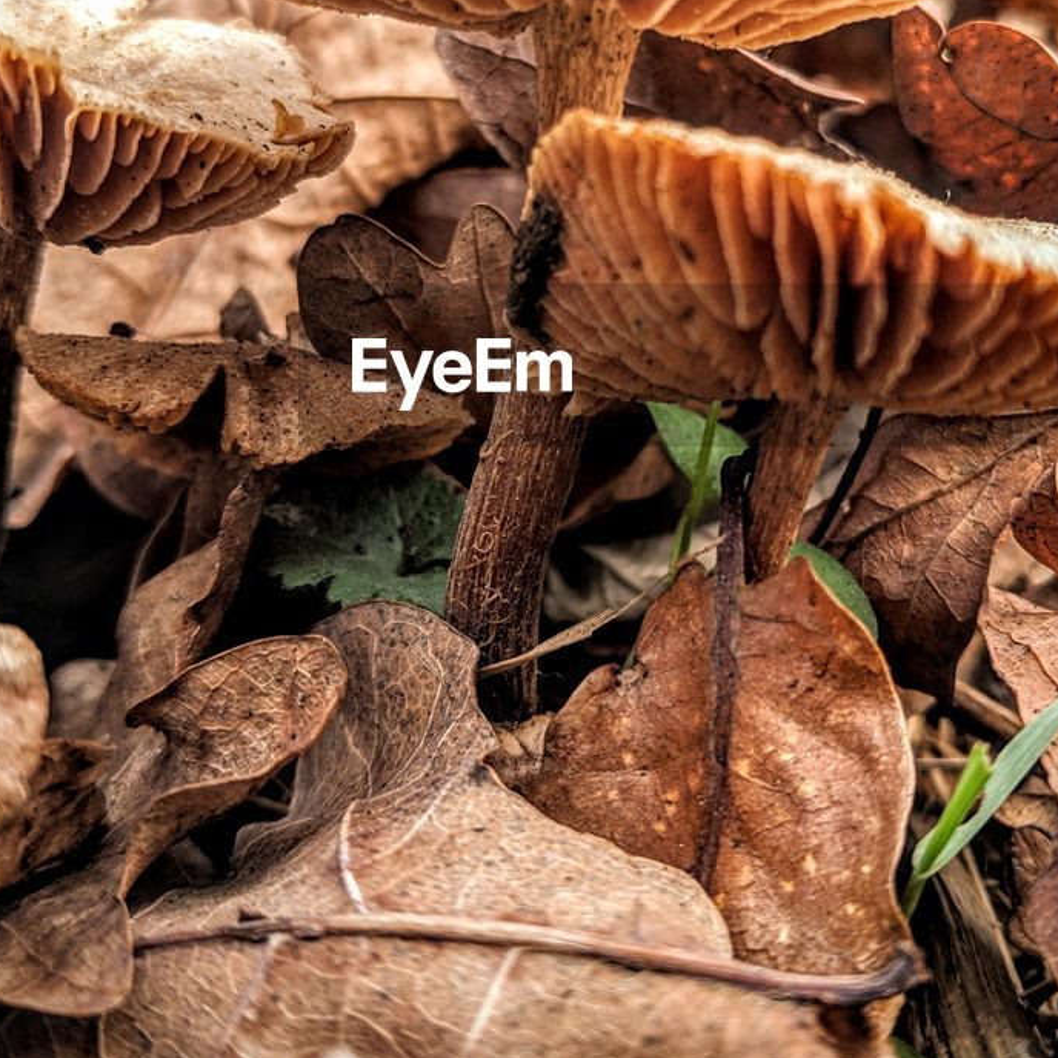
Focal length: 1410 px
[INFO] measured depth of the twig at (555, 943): 6 cm.
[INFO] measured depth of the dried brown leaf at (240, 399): 8 cm.
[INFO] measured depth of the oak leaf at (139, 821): 7 cm.
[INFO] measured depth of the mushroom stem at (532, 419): 8 cm.
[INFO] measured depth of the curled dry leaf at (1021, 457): 8 cm.
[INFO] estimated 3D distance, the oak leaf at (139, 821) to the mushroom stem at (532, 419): 3 cm.
